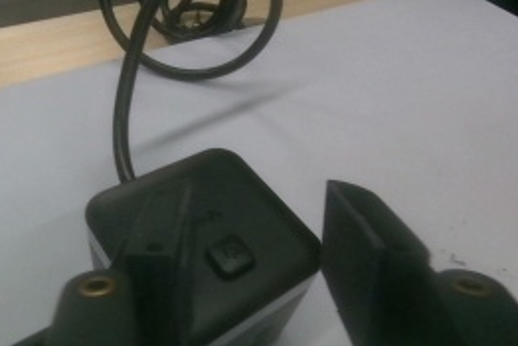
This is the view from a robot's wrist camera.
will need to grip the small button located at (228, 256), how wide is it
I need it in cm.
Roughly 1.2 cm
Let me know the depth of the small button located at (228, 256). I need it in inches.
Roughly 4.9 in
